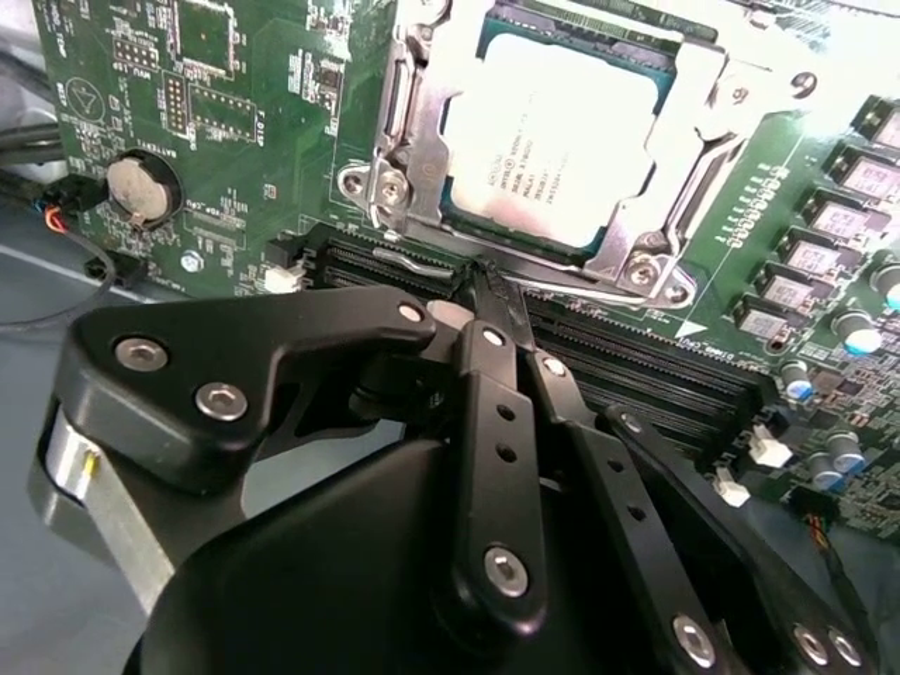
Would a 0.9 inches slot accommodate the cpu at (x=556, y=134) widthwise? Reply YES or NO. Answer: NO
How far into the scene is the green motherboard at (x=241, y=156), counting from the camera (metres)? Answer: 0.163 metres
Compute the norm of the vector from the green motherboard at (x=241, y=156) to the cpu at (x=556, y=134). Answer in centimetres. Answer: 9.2 centimetres
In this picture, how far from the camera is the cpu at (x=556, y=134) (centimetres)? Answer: 13.0 centimetres
